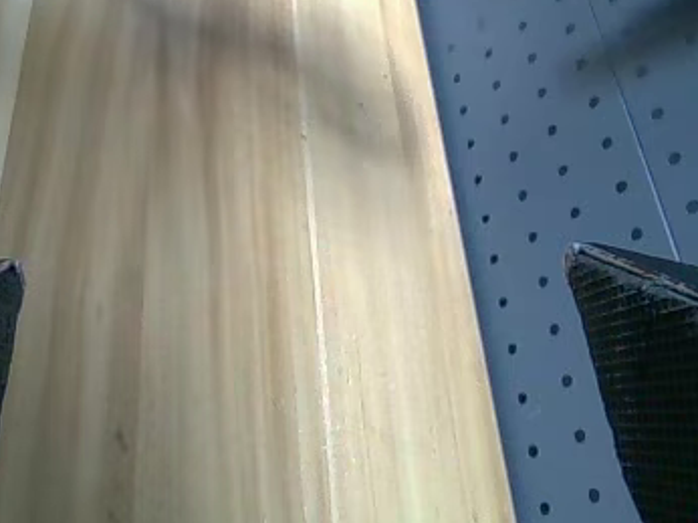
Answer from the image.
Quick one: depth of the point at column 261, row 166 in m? Around 0.36 meters.
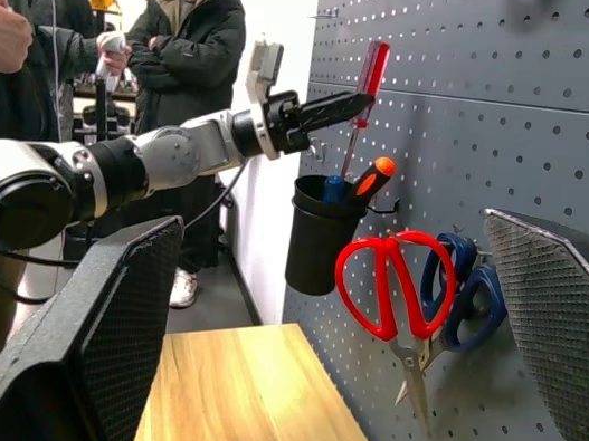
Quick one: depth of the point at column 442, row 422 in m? Around 0.40 meters.
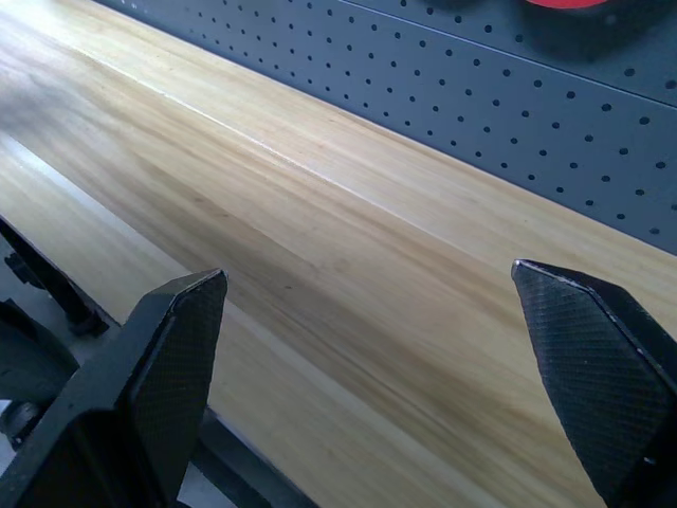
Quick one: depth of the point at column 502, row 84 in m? Around 0.33 meters.
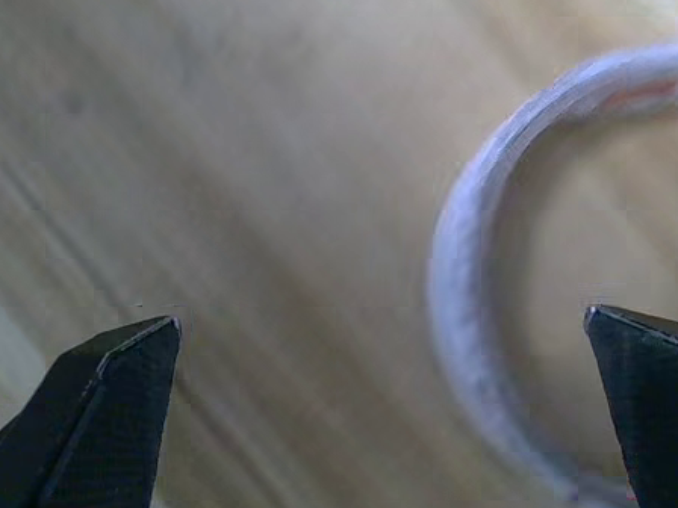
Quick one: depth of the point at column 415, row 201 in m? Around 0.12 meters.
